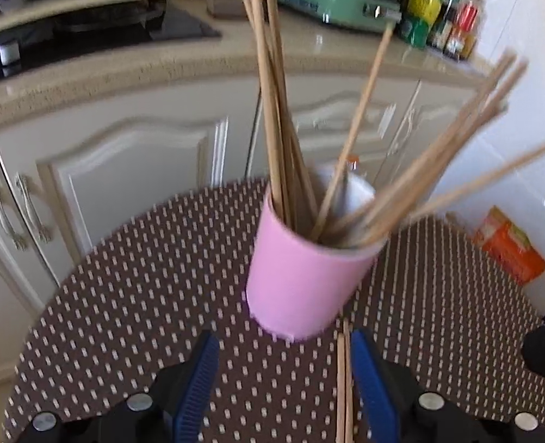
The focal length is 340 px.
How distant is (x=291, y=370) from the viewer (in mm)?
237

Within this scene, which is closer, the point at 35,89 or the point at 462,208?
the point at 35,89

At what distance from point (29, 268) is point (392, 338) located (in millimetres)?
586

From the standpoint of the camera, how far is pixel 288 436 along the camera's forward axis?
0.20 m

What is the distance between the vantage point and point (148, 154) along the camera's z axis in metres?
0.48

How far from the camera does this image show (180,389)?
0.08m

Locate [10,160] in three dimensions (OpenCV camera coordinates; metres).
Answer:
(-0.353, -0.091, 0.344)

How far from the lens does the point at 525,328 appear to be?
302mm

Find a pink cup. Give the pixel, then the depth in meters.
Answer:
(303, 274), 0.195 meters

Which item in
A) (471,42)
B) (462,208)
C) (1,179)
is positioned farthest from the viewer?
(462,208)

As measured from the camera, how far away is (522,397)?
241mm

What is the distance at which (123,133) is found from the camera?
434 mm

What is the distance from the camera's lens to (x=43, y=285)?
52.9 centimetres

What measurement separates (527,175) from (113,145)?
1.09 meters

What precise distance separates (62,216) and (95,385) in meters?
0.36

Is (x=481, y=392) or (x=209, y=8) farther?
(x=209, y=8)

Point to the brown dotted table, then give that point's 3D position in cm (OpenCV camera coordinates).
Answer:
(150, 303), at (-10.0, 6.5, 25.4)

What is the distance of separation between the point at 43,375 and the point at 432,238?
0.42 meters

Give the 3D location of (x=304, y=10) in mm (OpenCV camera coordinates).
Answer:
(68, -481, 649)
